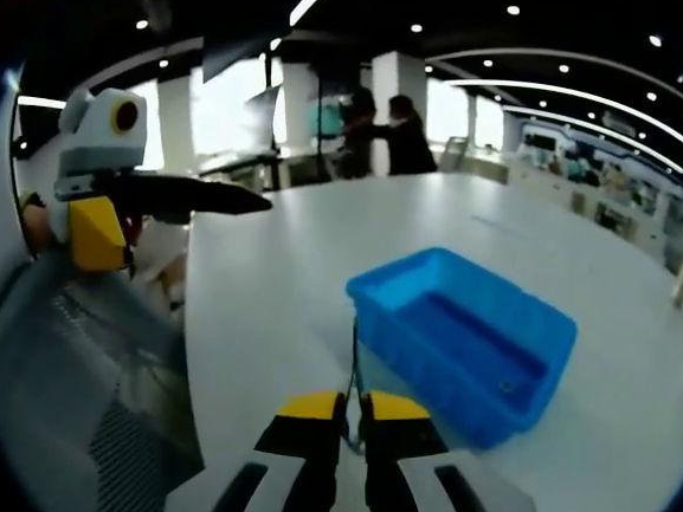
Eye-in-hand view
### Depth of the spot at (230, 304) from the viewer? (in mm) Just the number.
260

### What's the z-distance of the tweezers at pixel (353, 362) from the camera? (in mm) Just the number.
189

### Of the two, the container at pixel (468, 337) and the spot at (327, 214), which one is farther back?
spot at (327, 214)

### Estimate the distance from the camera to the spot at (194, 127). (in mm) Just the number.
2991

